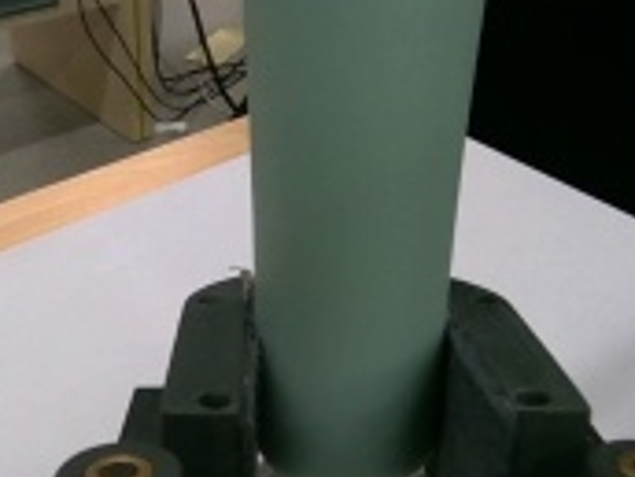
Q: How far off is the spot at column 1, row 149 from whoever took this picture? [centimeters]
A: That's 181.7 cm.
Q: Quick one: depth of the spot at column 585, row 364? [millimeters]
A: Roughly 431 mm from the viewpoint.
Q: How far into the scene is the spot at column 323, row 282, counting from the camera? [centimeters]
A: I'd say 8.6 cm.
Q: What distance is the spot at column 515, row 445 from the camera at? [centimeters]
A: I'd estimate 7.6 cm.
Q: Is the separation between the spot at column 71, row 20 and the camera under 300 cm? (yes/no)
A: yes
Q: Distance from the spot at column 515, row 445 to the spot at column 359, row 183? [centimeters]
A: Straight line: 2.9 cm.
